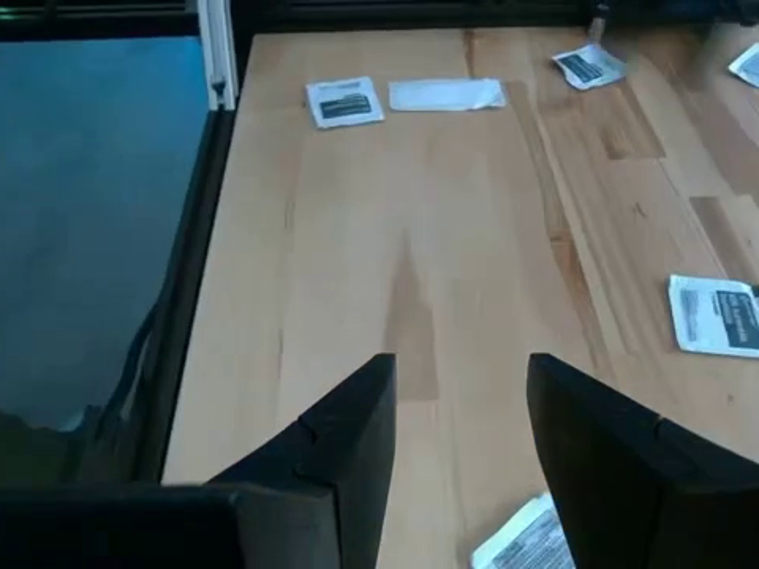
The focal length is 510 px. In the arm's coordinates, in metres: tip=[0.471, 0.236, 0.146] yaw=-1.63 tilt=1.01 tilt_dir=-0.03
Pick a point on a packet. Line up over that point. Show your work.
Packet: at (726, 318)
Where the gripper would land: (463, 525)
Offset right in the image ~ 0.154 m
Offset up in the image ~ 0.107 m
Image right, in the arm's axes = (cos(yaw), sin(yaw)) = (cos(-1.63), sin(-1.63)) = (-0.059, -0.998)
Image up, in the arm's axes = (-sin(yaw), cos(yaw)) = (0.998, -0.059)
Move = offset right * image right + offset up * image up = 0.154 * (-0.059, -0.998) + 0.107 * (0.998, -0.059) = (0.098, -0.160) m
Target = tip + move = (0.471, 0.236) + (0.098, -0.160) = (0.569, 0.076) m
Length of the move = sqrt(0.098**2 + (-0.160)**2) = 0.188 m
Lined up already (within 0.02 m)? 0.188 >= 0.02, so no
